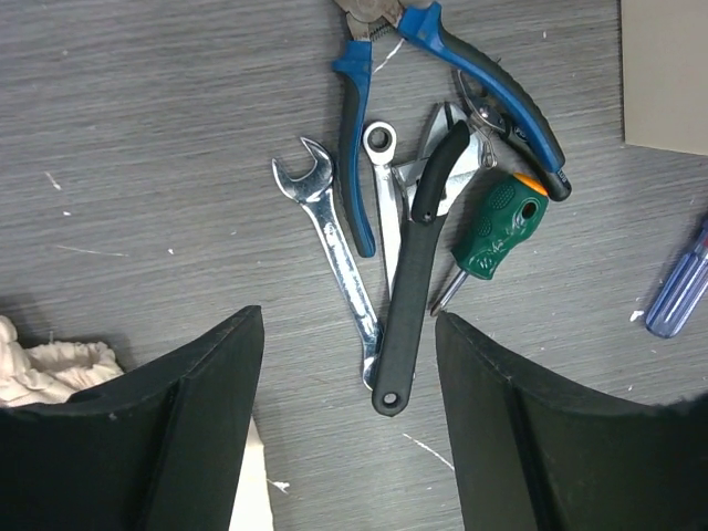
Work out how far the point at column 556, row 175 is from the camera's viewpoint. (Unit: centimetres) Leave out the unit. 23.7
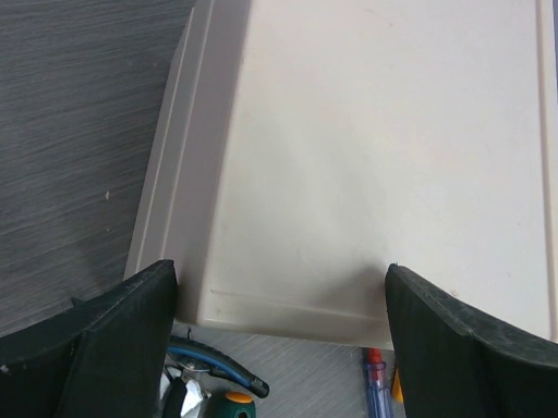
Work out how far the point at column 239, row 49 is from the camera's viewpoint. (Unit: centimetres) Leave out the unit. 14.5
